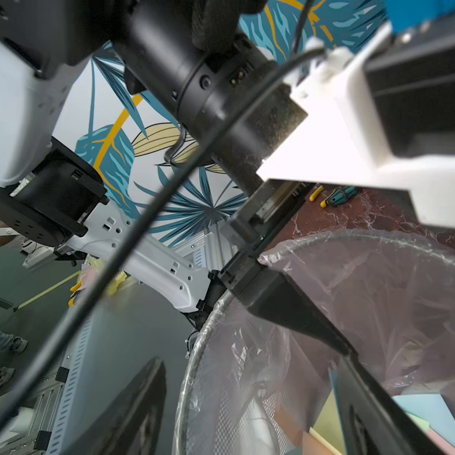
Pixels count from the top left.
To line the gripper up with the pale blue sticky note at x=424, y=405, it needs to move 6.9 inches right.
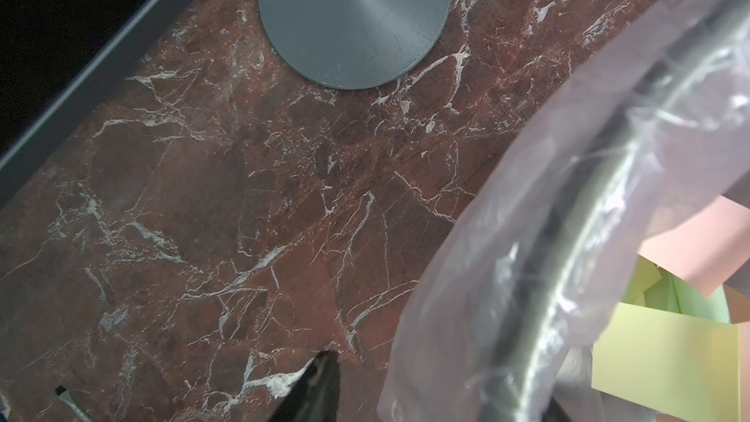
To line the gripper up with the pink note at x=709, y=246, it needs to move 6.5 inches right.
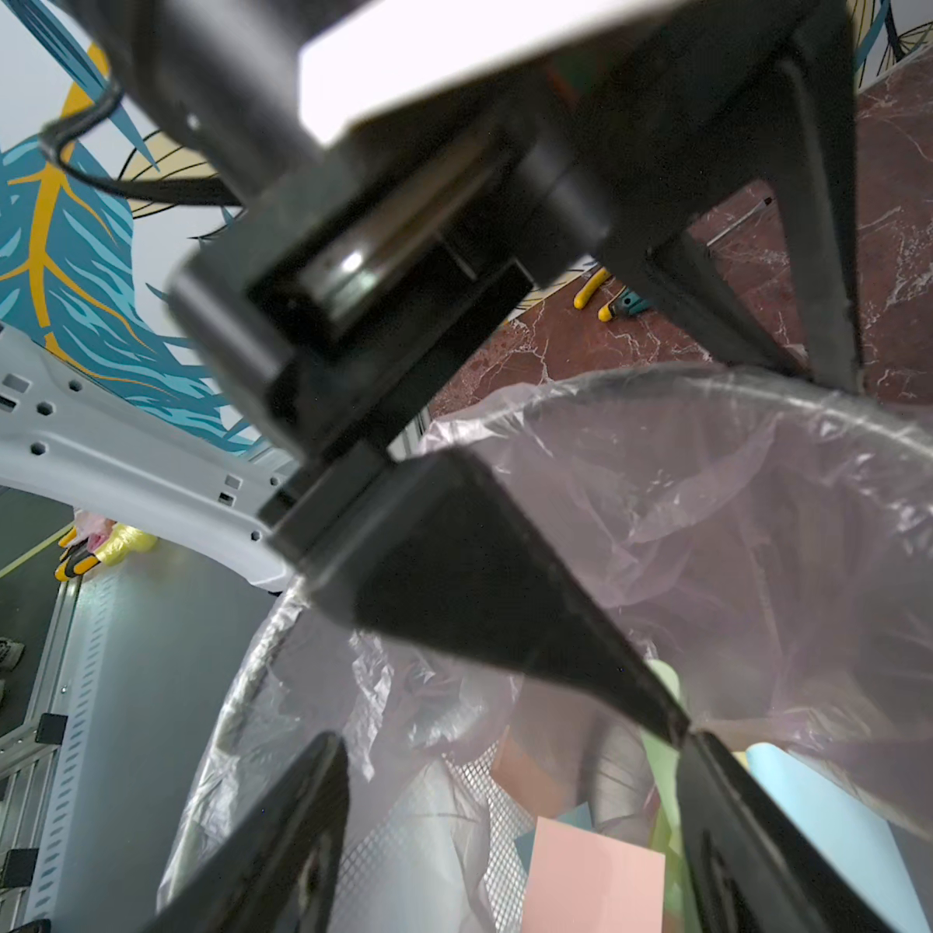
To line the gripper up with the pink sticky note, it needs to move 1.3 inches right.
